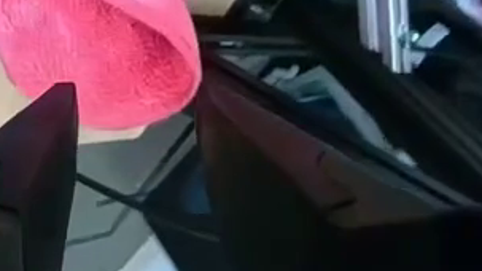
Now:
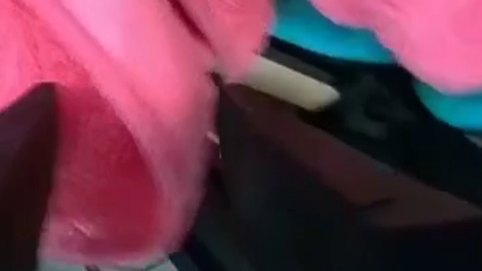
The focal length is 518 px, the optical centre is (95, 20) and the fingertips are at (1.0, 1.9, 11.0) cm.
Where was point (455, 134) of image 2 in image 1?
out of view
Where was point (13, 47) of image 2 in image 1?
[59, 18]
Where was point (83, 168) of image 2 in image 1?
[130, 72]
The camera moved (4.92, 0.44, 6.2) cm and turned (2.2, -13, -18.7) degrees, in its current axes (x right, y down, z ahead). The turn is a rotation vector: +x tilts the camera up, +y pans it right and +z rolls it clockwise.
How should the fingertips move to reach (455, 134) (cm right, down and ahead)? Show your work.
Match in image 1: out of view, so can't triangulate
Depth ≈ 21.4 cm
Right of the camera ≈ 15.1 cm
Down from the camera ≈ 4.8 cm
Offset = (right, down, depth) − fingertips = (15.1, 4.8, 21.4) − (1.0, 1.9, 11.0) = (14.1, 2.9, 10.4) cm
Between the fingers? no
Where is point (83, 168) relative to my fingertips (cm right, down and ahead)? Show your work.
Match in image 1: (130, 72)
Lens distortion: small
Corrected for the turn = (130, 72) rotated by (-2.2, 13, 18.7) degrees = (227, 123)
Parallax in x = 227 − 83 = 144 px
Pixels from centre = 227 − 95 = 132 px
Depth = (focal length × move right − pixels from centre × move ahead) ÷ parallax = (518 × 4.92 − 132 × 6.2) ÷ 144 = (2548.56 − 818.4) ÷ 144 = 1730.16 ÷ 144 = 12.0 cm
Right of the camera = (x − centre x) × depth ÷ focal length = (83 − 95) × 12.0 ÷ 518 = -0.3 cm
Down from the camera = (y − centre y) × depth ÷ focal length = (168 − 20) × 12.0 ÷ 518 = 3.4 cm
Offset = (right, down, depth) − fingertips = (-0.3, 3.4, 12.0) − (1.0, 1.9, 11.0) = (-1.3, 1.5, 1.0) cm
Between the fingers? maybe
